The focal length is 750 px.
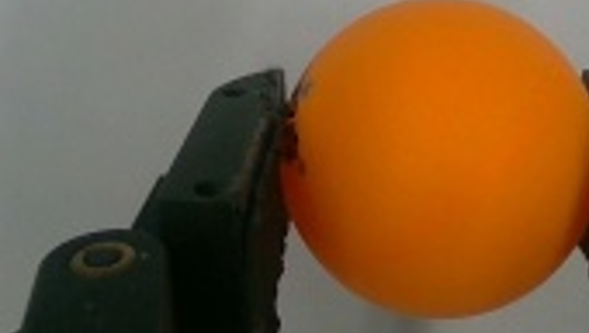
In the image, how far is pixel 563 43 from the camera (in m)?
0.149

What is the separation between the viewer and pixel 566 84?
77 millimetres

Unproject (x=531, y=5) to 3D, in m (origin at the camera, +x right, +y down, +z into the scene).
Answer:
(0.049, -0.033, 0.149)

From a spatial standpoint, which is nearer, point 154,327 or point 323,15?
point 154,327

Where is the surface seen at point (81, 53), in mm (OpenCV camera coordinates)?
(-45, -24, 164)

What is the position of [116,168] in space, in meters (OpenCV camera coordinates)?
(-0.037, 0.000, 0.164)

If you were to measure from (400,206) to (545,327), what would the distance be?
97mm

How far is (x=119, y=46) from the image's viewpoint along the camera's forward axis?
0.162 m

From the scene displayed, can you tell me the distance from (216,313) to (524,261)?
3.0cm

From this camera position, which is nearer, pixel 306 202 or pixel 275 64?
pixel 306 202

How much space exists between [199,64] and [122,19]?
19 millimetres

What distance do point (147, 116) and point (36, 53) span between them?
0.028 m

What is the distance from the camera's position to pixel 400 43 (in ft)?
0.256

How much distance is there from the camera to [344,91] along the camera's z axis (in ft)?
0.248

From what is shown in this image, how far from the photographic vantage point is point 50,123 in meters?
0.166

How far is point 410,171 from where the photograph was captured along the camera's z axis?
2.79 inches

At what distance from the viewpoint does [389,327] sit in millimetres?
159

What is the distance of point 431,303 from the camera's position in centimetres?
7.6

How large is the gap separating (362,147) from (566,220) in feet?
0.073

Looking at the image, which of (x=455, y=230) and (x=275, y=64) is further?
(x=275, y=64)

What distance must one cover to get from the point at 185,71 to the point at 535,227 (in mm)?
103
